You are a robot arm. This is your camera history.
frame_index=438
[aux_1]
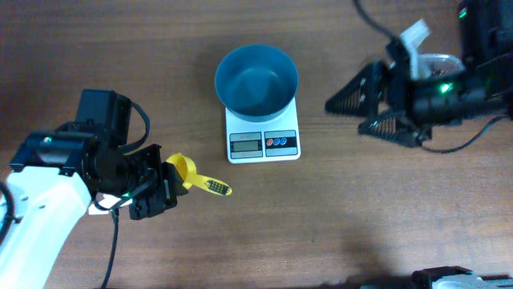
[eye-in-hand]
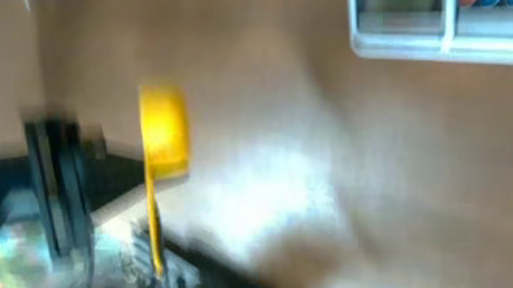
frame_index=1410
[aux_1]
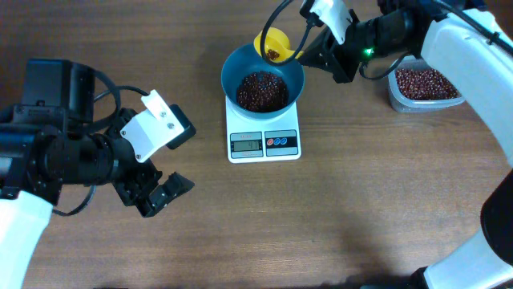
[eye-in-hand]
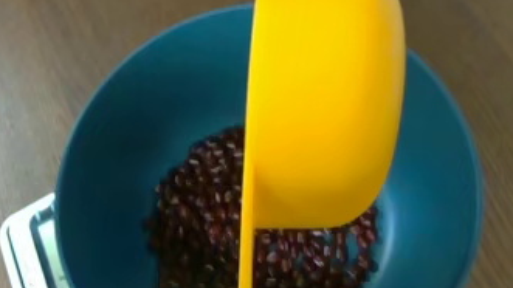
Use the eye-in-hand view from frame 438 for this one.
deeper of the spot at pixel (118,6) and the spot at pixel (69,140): the spot at pixel (118,6)
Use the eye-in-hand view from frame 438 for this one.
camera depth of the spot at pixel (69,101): 873mm
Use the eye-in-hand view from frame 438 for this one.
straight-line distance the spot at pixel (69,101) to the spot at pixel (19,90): 121mm
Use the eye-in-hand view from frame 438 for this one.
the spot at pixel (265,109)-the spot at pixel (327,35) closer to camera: the spot at pixel (327,35)
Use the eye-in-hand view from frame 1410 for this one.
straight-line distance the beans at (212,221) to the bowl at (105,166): 59mm
